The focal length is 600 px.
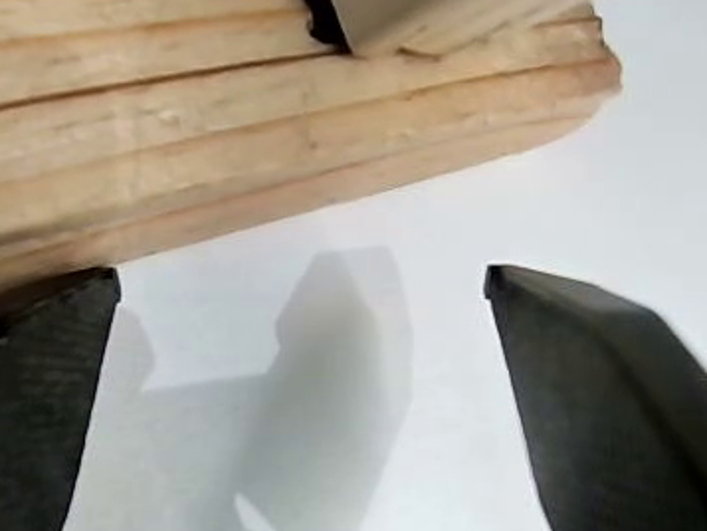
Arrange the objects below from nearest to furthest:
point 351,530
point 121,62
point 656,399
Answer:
point 656,399, point 121,62, point 351,530

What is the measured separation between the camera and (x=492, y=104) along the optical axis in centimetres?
11.2

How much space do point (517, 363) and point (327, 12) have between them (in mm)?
63

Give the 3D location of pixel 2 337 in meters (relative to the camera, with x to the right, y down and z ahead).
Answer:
(-0.040, 0.008, 0.067)

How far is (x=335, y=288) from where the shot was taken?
0.121 m

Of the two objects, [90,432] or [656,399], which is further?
[90,432]

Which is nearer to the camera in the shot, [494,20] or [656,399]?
[656,399]

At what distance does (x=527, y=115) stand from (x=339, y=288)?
5.1 cm

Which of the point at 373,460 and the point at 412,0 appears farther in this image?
the point at 373,460

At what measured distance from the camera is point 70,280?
87mm

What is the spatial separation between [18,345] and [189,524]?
0.045 m

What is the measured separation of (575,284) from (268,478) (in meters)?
0.060

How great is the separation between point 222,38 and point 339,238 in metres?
0.048

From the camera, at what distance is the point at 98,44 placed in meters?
0.081

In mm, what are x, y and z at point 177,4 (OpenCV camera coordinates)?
(-26, -38, 87)

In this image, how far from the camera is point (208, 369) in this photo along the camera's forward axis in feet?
0.348

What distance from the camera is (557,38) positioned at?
126mm

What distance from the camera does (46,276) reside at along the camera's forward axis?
8.7 centimetres

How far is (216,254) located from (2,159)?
0.044m

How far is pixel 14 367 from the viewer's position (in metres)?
0.069

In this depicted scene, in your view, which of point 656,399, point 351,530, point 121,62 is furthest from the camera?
point 351,530

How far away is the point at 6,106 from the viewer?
7.4 centimetres

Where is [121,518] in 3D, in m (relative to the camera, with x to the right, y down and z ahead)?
(-0.036, 0.039, 0.094)
